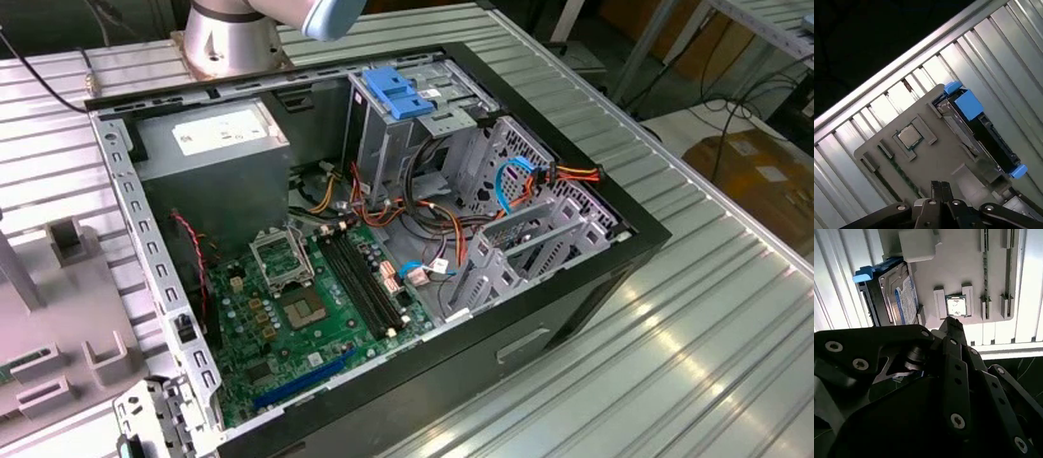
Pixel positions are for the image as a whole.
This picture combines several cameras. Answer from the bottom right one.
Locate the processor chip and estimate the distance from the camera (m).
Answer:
(955, 305), 0.324 m

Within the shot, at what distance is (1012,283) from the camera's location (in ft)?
0.984

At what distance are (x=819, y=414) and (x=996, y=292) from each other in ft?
1.010

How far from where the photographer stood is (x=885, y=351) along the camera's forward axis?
0.310 feet

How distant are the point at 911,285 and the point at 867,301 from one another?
0.115 metres

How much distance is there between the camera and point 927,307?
1.111 feet

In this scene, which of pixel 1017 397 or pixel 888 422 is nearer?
pixel 888 422

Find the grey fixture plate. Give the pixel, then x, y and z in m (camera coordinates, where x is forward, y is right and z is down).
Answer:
(962, 267), at (0.299, 0.055, -0.122)

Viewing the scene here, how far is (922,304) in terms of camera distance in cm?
33.7

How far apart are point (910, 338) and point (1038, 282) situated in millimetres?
300

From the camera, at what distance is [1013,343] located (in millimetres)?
370

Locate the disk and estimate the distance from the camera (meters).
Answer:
(898, 300), 0.223 meters

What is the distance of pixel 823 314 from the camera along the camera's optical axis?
372mm

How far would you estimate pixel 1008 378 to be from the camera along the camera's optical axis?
11.7 cm

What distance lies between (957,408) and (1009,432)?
0.84 inches

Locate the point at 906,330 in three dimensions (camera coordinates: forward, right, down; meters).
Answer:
(0.109, -0.013, -0.007)

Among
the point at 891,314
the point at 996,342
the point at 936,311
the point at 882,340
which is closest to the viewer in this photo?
the point at 882,340

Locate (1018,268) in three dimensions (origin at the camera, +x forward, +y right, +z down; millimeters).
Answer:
(298, 147, -123)

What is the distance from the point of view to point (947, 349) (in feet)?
0.372

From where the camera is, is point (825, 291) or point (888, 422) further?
point (825, 291)
